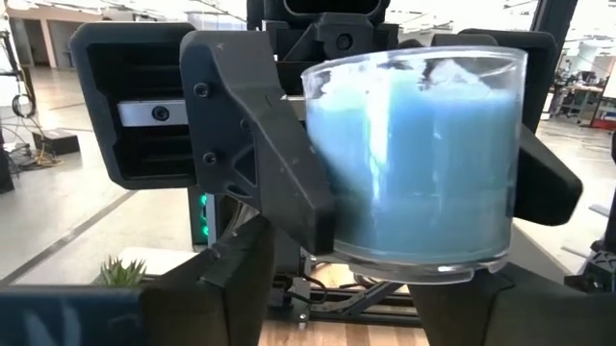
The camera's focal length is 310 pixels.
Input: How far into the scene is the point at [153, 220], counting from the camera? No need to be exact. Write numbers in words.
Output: two hundred fifty-nine centimetres
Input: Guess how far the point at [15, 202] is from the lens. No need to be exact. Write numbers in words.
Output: two hundred sixty-seven centimetres
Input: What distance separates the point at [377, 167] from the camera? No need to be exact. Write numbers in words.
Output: seven centimetres
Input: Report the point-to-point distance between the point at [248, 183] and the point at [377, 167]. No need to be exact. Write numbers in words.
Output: seven centimetres
